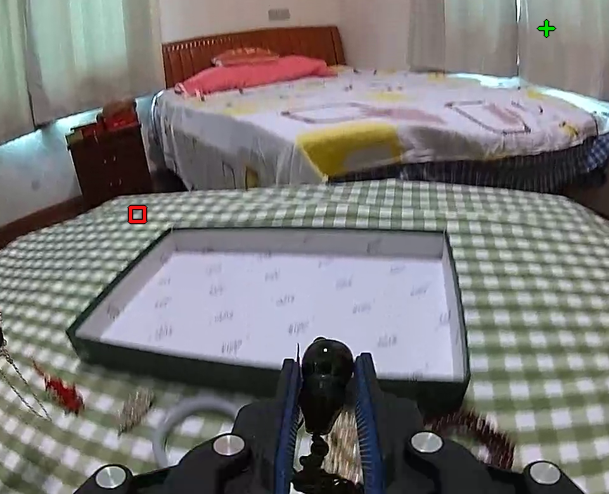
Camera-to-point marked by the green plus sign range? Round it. About 127 centimeters from the camera.
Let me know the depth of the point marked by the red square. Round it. 61 centimeters, roughly.
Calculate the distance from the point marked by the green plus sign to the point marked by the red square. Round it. Estimated: 175 centimeters.
